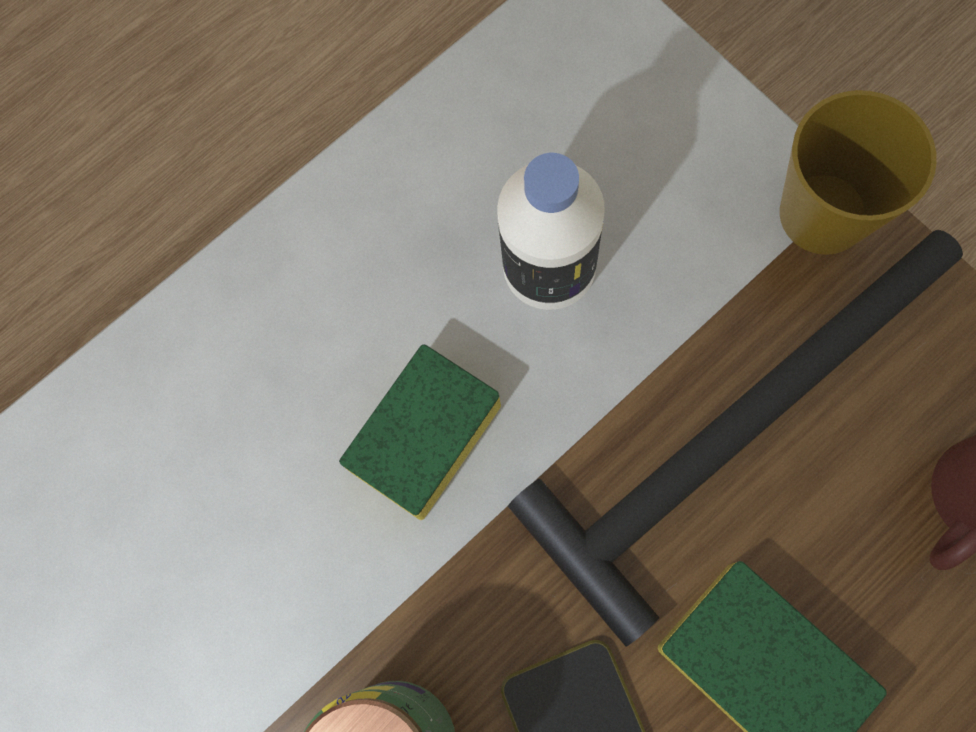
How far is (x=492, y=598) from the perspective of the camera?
63.4cm

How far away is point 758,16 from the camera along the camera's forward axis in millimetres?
1507

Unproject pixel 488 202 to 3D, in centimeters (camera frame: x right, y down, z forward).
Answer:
(0.0, -11.2, 70.1)

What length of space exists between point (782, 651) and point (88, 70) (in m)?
1.373

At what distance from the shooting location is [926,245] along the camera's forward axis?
653 mm

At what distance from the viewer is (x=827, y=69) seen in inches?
58.28

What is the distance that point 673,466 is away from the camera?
2.052ft

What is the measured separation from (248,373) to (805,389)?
36.1 centimetres

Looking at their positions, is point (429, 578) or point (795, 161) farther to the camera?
point (429, 578)

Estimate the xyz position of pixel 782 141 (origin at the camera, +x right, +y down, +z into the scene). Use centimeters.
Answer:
(20.3, -15.4, 70.1)

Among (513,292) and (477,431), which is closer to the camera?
(477,431)

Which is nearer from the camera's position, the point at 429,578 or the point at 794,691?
the point at 794,691

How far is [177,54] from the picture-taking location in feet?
5.056

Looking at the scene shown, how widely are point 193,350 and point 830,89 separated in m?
1.118

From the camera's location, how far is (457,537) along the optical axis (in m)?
0.646

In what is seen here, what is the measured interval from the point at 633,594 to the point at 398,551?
14.9 centimetres

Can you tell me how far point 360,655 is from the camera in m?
0.630
